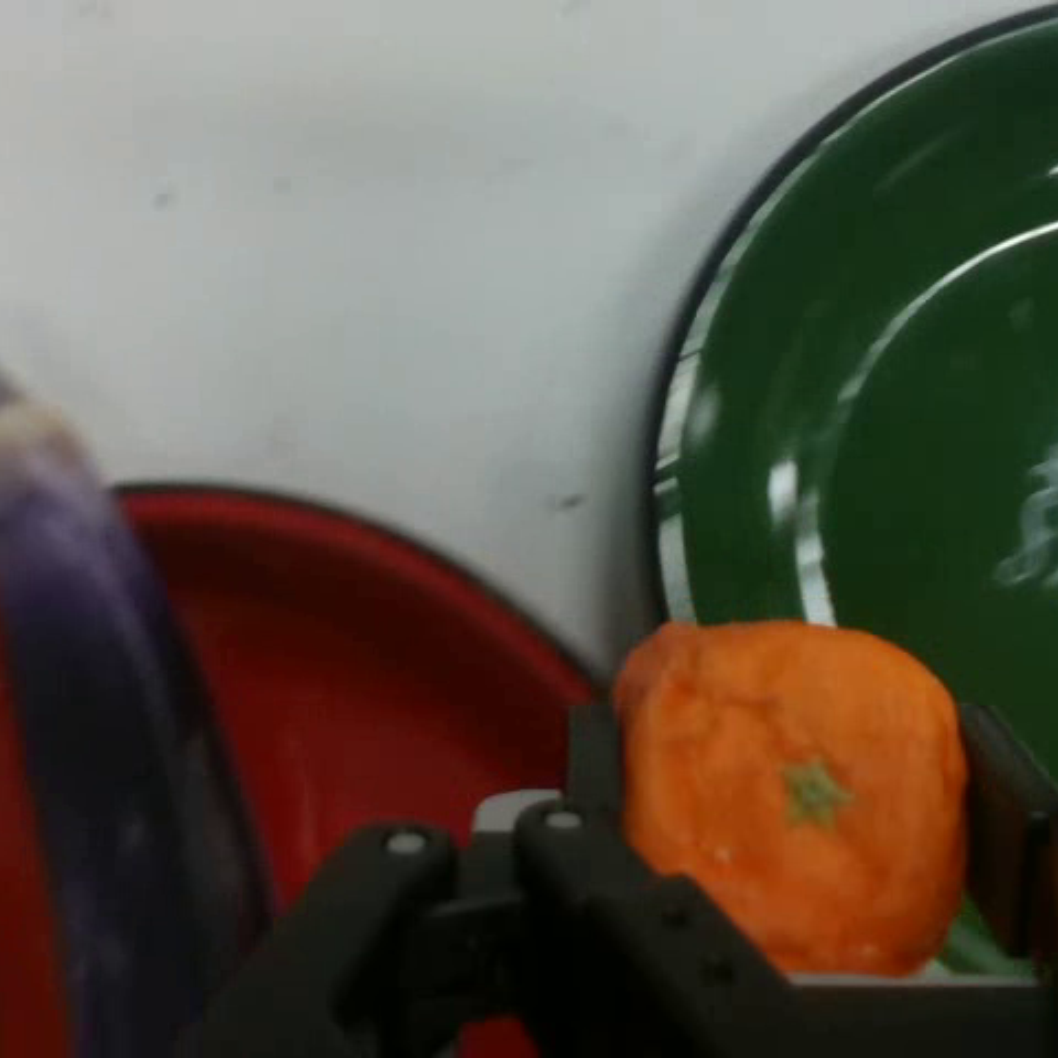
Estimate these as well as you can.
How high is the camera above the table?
roughly 11.2 inches
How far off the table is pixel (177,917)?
roughly 2.0 inches
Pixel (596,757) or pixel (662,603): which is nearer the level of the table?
pixel (662,603)
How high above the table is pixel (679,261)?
roughly 0.0 inches
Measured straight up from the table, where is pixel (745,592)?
roughly 0.7 inches
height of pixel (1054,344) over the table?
roughly 0.0 inches
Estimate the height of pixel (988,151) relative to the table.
roughly 0.6 inches
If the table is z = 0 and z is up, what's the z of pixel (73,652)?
roughly 2.3 inches
